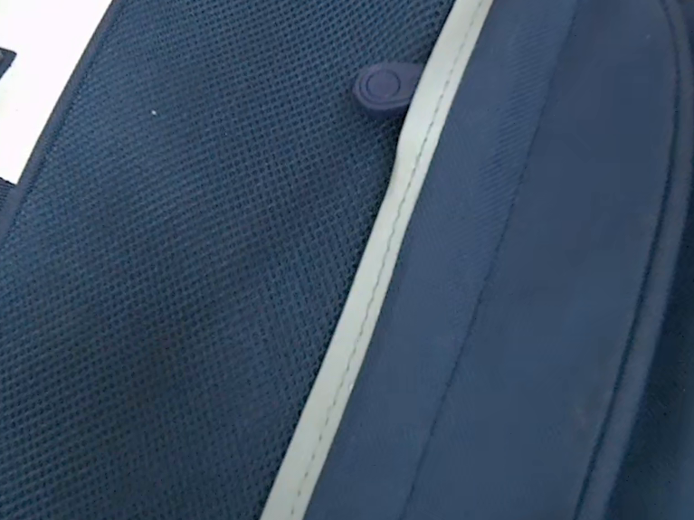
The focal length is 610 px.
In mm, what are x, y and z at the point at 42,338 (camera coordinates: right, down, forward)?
(-77, 19, 154)

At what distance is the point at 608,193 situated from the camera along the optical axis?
13.3 cm

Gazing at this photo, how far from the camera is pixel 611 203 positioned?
0.132 meters

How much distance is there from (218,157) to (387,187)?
4.5 cm

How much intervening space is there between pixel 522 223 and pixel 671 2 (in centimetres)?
6.5

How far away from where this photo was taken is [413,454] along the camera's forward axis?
129 mm

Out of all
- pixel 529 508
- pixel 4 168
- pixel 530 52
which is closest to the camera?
pixel 529 508

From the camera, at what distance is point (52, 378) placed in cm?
15.0

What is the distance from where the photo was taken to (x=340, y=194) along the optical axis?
14.9 centimetres

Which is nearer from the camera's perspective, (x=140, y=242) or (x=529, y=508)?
(x=529, y=508)

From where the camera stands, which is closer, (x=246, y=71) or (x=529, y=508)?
(x=529, y=508)

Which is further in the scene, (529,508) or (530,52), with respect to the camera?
(530,52)

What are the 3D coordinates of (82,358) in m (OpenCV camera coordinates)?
(-0.065, 0.023, 0.149)

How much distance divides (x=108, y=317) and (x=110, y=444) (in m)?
0.029

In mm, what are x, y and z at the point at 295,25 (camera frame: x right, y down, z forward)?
(-14, -60, 167)

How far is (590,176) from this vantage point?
0.135 m

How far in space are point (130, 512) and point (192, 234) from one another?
0.204 feet

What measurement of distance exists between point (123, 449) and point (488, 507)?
0.273 ft

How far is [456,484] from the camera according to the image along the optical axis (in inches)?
4.93

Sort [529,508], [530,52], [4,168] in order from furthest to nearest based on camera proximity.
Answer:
1. [4,168]
2. [530,52]
3. [529,508]

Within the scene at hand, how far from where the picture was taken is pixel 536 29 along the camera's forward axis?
15.0cm

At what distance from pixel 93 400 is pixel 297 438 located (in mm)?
52

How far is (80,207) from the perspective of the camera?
161mm
